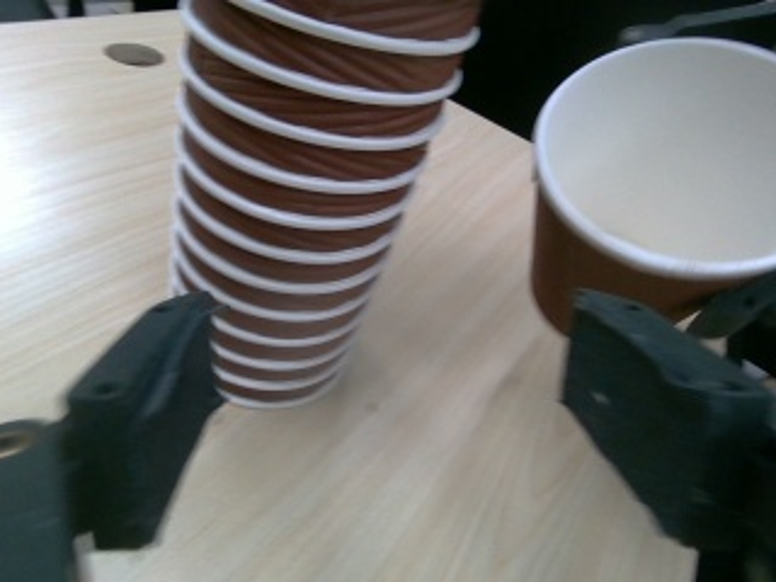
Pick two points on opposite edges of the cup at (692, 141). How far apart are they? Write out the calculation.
True size: about 9.2 cm
Endpoints: (692, 40), (692, 311)
Size in the image = 311 - 40 = 271 px
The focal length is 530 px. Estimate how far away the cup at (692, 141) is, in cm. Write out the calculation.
Distance from the camera = focal length * true size / size in the image = 530 * 9.2 / 271 = 18.0 cm
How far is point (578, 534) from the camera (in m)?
0.227
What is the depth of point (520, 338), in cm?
31.1
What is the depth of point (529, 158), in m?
0.508
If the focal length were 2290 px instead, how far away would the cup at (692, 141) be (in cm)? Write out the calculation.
Distance from the camera = focal length * true size / size in the image = 2290 * 9.2 / 271 = 77.7 cm
